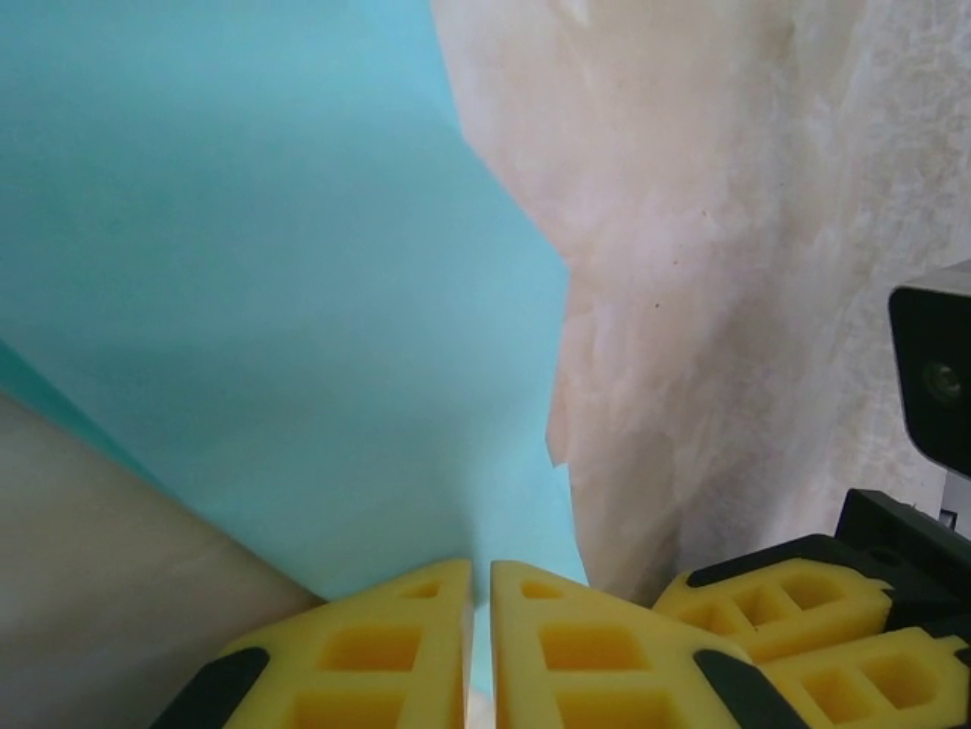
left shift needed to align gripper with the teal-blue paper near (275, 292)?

yep

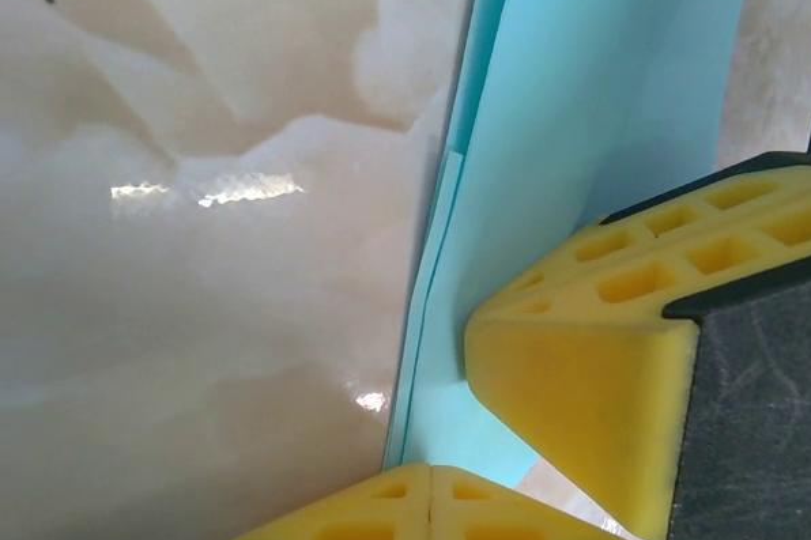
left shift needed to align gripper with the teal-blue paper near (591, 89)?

nope

